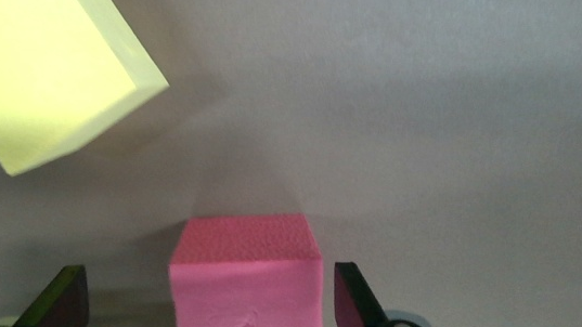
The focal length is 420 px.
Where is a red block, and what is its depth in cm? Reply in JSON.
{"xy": [244, 297], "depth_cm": 15.9}
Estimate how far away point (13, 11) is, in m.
0.151
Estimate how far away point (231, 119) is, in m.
0.215
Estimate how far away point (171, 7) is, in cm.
21.1
